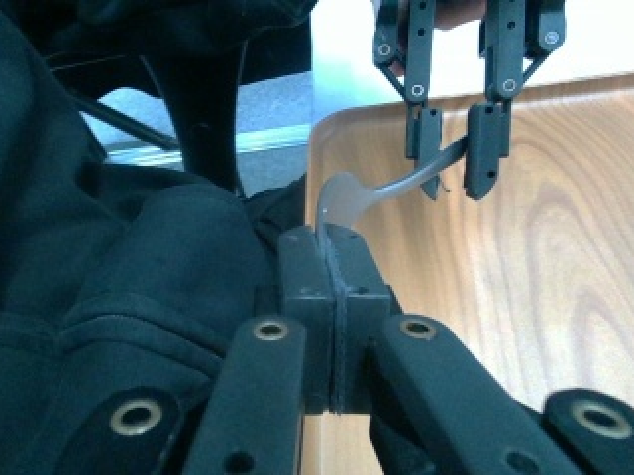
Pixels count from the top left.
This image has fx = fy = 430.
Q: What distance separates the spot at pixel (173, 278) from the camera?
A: roughly 245 millimetres
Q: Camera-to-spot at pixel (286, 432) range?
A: roughly 52 millimetres
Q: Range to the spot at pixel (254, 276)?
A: roughly 288 millimetres
